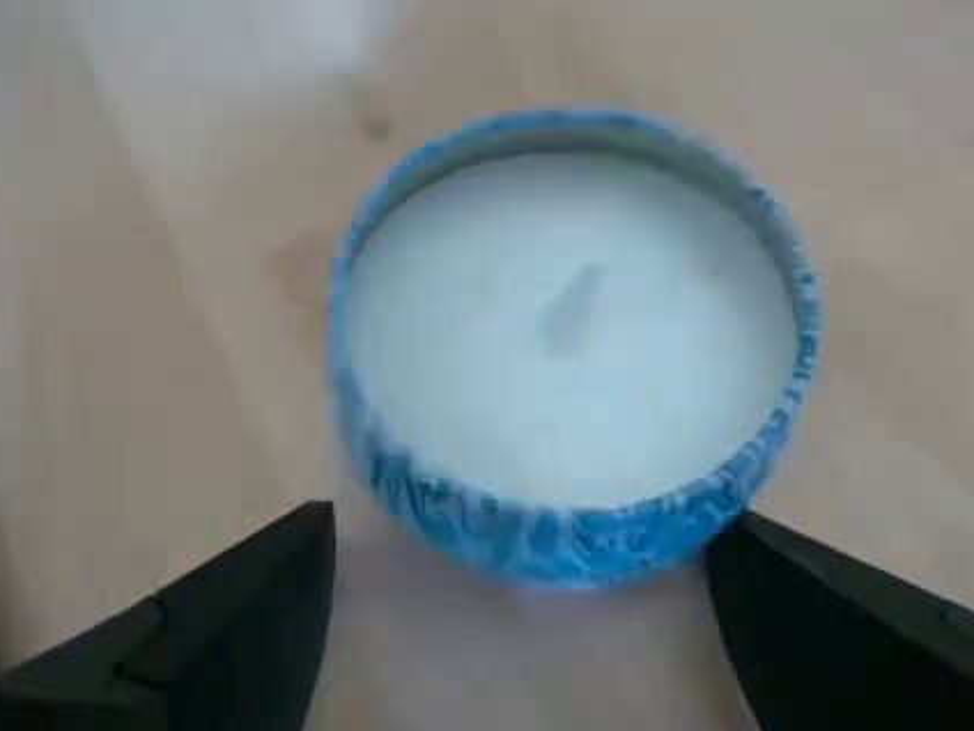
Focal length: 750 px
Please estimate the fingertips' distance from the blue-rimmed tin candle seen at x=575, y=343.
3.1 cm
